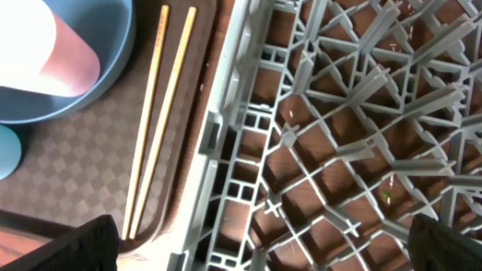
Prompt: For the fingers to point straight at the pale pink cup, how much horizontal and vertical travel is needed?
A: right 6.8in / down 1.2in
B: left 6.8in / up 1.2in
C: right 6.8in / up 1.2in
D: left 6.8in / down 1.2in
Response: B

Prompt: Compute the lateral displacement of the dark brown serving tray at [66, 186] from the center of the fingertips.
A: right 7.6in
B: left 7.6in
Response: B

Prompt: What advance is still needed to bring the fingertips level with the dark brown serving tray?
A: 4.4in
B: 6.9in
C: 2.9in
D: 10.7in
Response: B

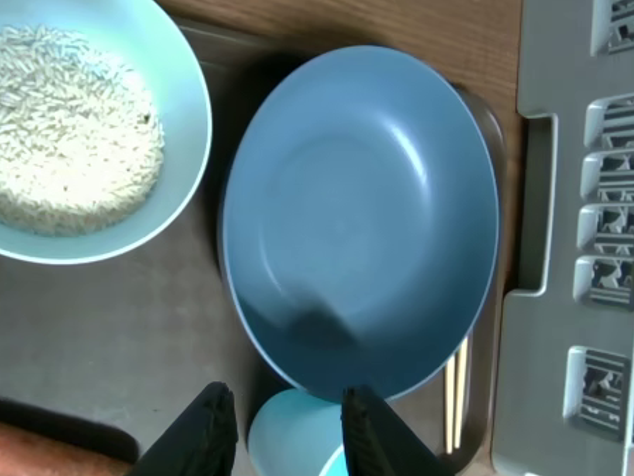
Prompt: Compute the lateral displacement of the dishwasher rack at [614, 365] from the center of the fingertips.
A: right 9.5in
B: left 9.5in
Response: A

Prompt: What advance is still needed to bring the fingertips level with the dishwasher rack?
A: 15.4in
B: 7.4in
Response: B

